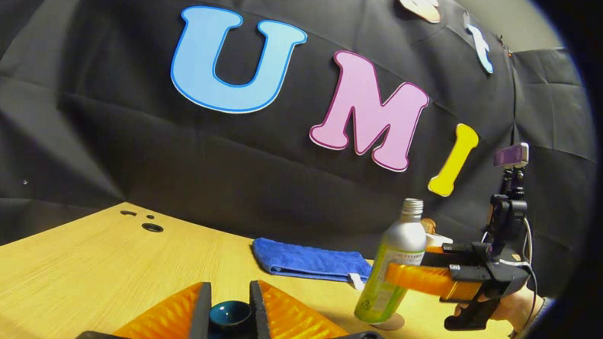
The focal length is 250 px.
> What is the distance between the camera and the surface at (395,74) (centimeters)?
74.5
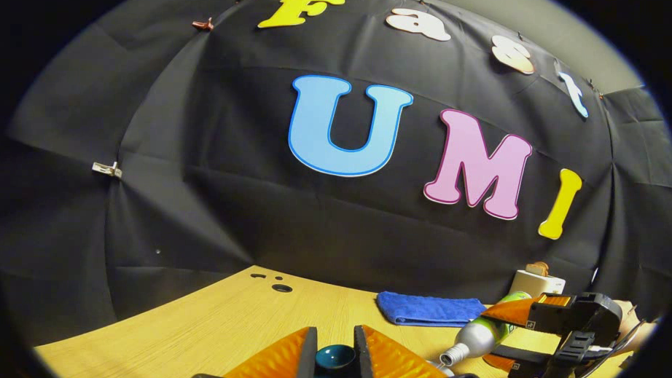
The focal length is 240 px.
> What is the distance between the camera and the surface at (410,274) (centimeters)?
66.2
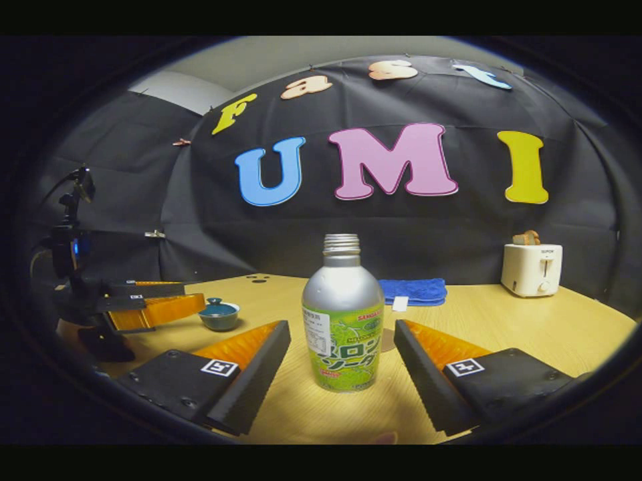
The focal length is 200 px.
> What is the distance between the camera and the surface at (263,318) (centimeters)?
37.3
